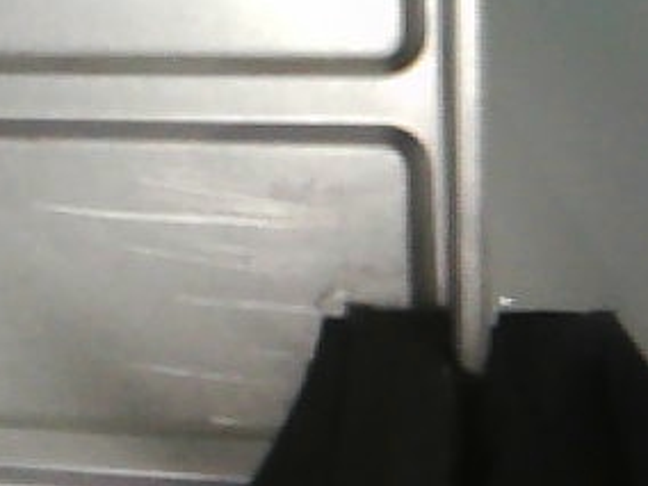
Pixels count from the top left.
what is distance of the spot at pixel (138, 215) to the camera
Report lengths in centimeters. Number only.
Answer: 13.6
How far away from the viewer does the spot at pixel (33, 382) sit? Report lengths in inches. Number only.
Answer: 5.7
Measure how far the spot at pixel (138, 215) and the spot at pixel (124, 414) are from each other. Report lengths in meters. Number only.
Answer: 0.025
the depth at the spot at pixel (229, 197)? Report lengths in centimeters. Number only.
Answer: 13.3
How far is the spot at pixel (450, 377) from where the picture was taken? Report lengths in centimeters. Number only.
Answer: 10.0
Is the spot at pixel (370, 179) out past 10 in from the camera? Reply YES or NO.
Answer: NO
